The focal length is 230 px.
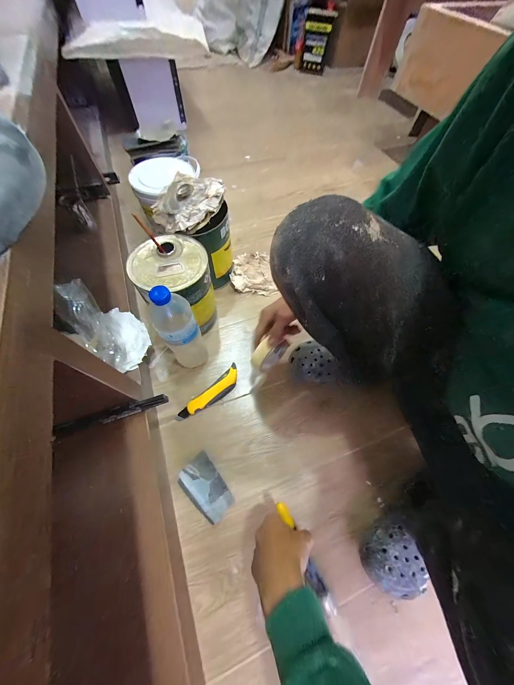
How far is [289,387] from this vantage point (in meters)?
0.562

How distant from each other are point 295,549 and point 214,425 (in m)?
0.288

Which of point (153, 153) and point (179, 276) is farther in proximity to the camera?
point (153, 153)

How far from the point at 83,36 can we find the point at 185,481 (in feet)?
4.784

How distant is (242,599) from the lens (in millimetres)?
395

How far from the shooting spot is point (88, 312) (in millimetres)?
481

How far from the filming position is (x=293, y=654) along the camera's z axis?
0.666ft

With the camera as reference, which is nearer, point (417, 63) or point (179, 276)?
point (179, 276)

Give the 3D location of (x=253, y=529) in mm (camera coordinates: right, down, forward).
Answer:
(-7, 364, 440)

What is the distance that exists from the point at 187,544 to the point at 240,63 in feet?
9.759

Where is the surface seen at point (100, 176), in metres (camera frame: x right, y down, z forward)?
(-0.518, -0.549, 0.746)

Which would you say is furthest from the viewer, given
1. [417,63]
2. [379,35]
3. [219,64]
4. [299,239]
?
[219,64]

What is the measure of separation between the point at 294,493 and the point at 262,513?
0.075m

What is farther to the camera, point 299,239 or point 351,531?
point 351,531

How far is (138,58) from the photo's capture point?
2.915 ft

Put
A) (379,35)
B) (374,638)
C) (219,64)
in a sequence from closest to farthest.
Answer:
(374,638), (379,35), (219,64)

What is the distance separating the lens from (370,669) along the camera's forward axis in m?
0.362

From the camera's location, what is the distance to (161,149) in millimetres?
653

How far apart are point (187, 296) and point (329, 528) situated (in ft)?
1.776

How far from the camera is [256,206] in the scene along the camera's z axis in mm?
926

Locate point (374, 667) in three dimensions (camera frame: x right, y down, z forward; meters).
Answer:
(0.190, 0.527, 0.365)

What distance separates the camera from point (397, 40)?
1347 millimetres

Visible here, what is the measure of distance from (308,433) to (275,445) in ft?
0.265
